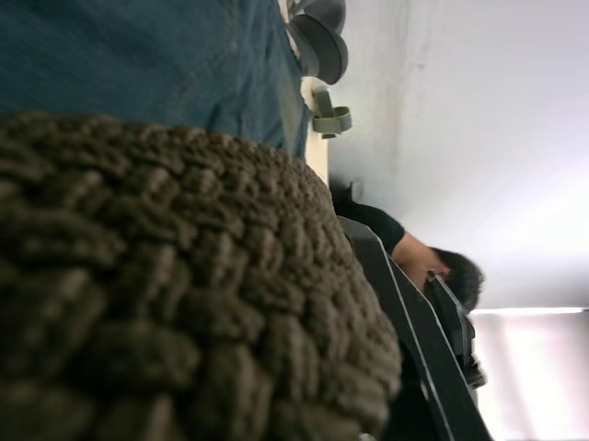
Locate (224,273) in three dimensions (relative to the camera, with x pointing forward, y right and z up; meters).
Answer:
(0.047, -0.009, -0.007)

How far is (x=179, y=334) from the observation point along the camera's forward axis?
0.135 ft

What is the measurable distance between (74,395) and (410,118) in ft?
2.91

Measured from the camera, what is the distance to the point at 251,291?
48mm

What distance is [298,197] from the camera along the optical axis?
0.06m

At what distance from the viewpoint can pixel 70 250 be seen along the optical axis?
4.0 centimetres

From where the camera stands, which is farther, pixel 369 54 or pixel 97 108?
pixel 369 54

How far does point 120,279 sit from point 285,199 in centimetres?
2.9

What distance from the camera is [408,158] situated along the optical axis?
37.98 inches

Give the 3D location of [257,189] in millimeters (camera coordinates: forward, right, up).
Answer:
(58, -6, 5)

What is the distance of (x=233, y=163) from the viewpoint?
0.06 m

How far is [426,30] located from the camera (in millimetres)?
633

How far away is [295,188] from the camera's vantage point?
6.6cm

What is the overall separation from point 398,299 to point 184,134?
0.168 feet

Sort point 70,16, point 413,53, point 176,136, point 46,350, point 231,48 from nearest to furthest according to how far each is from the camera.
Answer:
point 46,350 < point 176,136 < point 70,16 < point 231,48 < point 413,53

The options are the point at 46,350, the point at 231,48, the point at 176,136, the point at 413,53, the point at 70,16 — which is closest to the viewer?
the point at 46,350

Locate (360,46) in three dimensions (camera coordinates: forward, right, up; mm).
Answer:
(671, 123, 317)

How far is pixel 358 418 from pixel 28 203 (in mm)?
49

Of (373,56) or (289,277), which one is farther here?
(373,56)

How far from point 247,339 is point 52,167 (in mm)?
32

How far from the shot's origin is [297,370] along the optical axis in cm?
4.5

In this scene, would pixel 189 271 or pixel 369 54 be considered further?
pixel 369 54
